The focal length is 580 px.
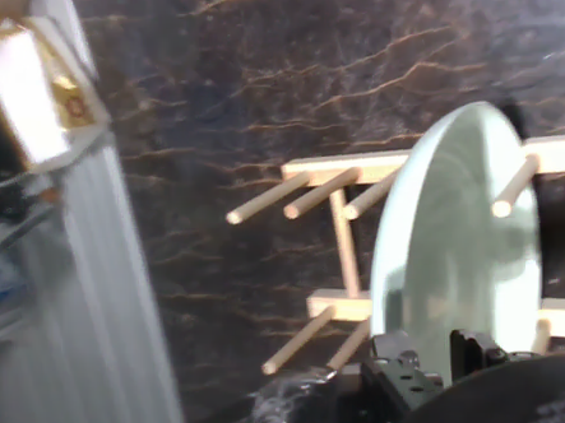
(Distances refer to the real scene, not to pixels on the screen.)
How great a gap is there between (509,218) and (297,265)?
0.655ft

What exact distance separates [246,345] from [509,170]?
1.070 feet

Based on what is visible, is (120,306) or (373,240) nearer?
(373,240)

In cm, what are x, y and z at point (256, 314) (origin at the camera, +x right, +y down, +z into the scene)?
(-2.4, 9.7, 54.8)

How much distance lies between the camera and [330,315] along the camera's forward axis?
0.47 m

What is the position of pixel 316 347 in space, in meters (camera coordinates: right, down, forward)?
(0.031, 0.123, 0.521)

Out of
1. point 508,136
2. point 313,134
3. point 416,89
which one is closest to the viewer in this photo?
point 508,136

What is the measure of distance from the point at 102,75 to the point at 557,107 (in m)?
0.40

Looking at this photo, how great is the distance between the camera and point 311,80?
0.44 meters

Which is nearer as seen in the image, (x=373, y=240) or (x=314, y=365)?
(x=373, y=240)

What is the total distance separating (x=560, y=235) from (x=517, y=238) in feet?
0.12

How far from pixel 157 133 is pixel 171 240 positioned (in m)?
0.11

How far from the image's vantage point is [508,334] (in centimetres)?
37.1

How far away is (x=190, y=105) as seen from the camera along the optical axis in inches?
19.99

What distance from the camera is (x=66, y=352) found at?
0.74m

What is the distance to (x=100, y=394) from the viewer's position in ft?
2.41

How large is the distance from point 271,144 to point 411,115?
0.410 ft

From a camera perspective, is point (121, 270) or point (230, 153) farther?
point (121, 270)

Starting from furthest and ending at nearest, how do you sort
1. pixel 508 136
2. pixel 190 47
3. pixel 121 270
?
1. pixel 121 270
2. pixel 190 47
3. pixel 508 136

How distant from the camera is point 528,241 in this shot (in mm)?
367

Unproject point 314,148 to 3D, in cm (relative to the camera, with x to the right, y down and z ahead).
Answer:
(2.5, -5.0, 45.4)

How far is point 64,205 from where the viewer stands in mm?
651

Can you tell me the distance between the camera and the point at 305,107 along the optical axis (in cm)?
44.7
